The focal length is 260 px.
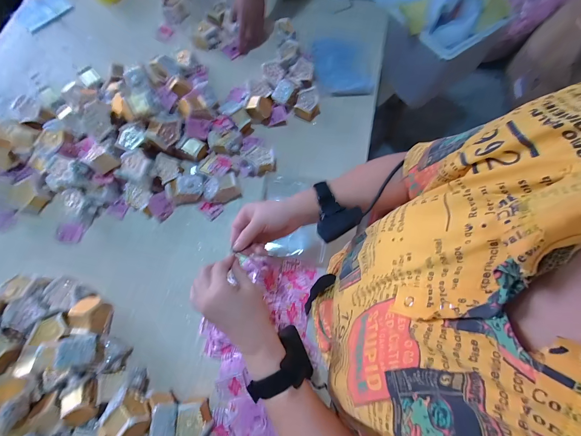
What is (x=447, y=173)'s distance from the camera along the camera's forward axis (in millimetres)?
268

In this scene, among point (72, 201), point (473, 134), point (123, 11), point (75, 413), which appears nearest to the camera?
point (473, 134)

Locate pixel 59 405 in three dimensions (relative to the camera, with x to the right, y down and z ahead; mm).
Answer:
(-435, 352, 497)

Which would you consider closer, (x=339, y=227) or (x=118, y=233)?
(x=339, y=227)

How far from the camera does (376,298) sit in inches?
11.02

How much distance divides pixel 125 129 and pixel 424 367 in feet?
2.36

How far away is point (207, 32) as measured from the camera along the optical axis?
80.3 centimetres

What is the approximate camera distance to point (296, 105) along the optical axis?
72.2 centimetres

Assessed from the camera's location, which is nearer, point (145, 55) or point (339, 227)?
point (339, 227)

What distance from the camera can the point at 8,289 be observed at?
22.15 inches

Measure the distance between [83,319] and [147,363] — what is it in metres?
0.16

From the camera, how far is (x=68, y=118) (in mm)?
665

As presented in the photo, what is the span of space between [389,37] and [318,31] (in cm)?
24.0

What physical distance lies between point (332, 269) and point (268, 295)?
18.3cm

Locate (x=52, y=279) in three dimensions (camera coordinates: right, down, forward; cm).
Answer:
(-53.9, 14.0, 60.0)

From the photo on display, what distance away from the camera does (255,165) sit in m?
0.67

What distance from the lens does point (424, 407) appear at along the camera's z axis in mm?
196

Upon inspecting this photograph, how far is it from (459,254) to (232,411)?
54.8 centimetres

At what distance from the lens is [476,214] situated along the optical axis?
22.3cm

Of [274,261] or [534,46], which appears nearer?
[274,261]

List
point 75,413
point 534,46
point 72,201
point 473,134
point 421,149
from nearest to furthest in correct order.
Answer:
1. point 473,134
2. point 421,149
3. point 75,413
4. point 72,201
5. point 534,46

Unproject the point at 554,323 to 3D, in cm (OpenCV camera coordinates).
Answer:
(15.4, 6.1, 15.4)

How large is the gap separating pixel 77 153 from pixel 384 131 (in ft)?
4.60
